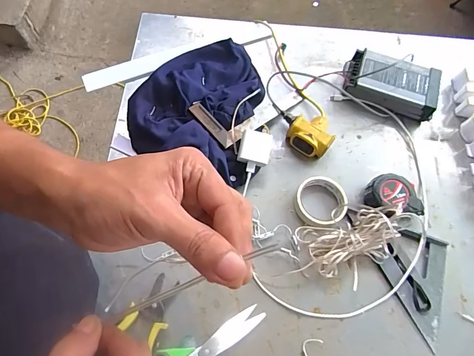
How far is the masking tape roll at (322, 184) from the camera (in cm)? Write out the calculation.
Edges: (293, 201), (347, 201)
Physical size ≈ 9.8 cm
Apparent size = 347 - 293 = 54 px
Focal length ≈ 340 px
Distance from the camera = focal length * physical size / apparent size = 340 * 9.8 / 54 = 61.7 cm
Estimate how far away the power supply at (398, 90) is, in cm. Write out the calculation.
Edges: (344, 72), (438, 98)
Physical size ≈ 20.9 cm
Apparent size = sqrt((438 - 344)^2 + (98 - 72)^2) = 98 px
Distance from the camera = focal length * physical size / apparent size = 340 * 20.9 / 98 = 72.5 cm
